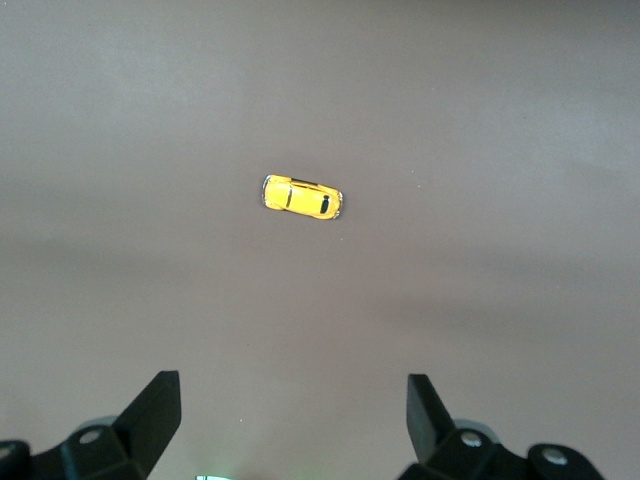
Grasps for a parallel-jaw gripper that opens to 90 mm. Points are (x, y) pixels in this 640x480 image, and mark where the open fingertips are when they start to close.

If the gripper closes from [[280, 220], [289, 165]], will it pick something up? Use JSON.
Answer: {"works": true}

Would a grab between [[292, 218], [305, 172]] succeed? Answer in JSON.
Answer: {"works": true}

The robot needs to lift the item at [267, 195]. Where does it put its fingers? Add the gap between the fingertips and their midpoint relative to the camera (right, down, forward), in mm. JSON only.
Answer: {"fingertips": [[298, 218], [306, 174]], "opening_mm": 63, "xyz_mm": [-28, -63, 549]}

